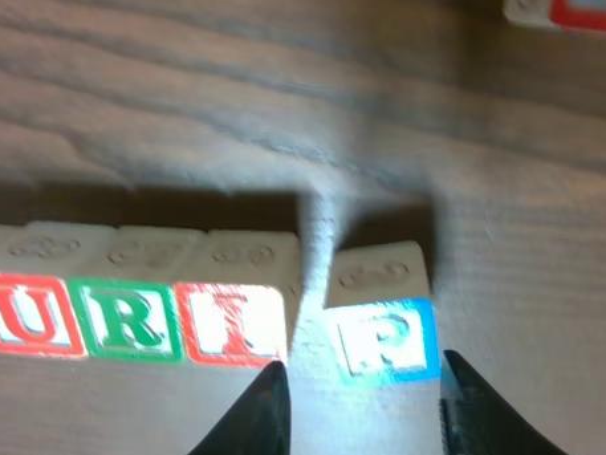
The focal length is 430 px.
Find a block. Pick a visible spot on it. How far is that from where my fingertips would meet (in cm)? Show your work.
Where the fingertips would meet: at (351, 392), depth ≈ 9.5 cm
Block: at (378, 313), depth ≈ 11.7 cm
Ahead = object depth - fingertip depth = 11.7 - 9.5 = 2.2 cm
Right of the fingertips ≈ 0.7 cm
Down from the fingertips ≈ -1.3 cm
Distance = √(ahead² + right² + down²) = √(2.2² + 0.7² + (-1.3)²) = 2.6 cm
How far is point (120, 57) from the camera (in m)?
0.117
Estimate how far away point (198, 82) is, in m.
0.119
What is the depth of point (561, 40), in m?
0.111
